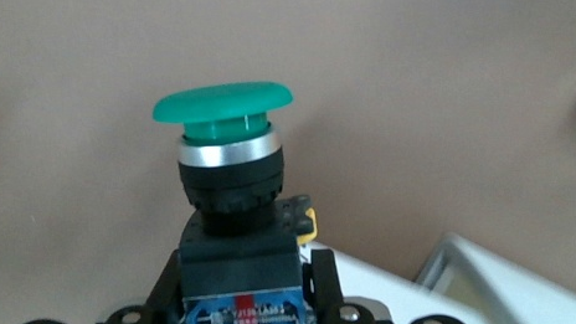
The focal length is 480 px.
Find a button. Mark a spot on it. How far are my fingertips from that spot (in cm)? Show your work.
Where the fingertips would meet: pixel (252, 273), depth ~ 16.4 cm
Button: pixel (225, 111), depth ~ 12.6 cm
Forward = object depth - fingertip depth = 12.6 - 16.4 = -3.8 cm
Right of the fingertips ~ -0.4 cm
Down from the fingertips ~ -5.7 cm
Straight-line distance = sqrt(forward**2 + right**2 + down**2) = sqrt((-3.8)**2 + (-0.4)**2 + (-5.7)**2) = 6.9 cm
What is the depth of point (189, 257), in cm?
12.7
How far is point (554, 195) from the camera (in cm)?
34.6
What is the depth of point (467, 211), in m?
0.348
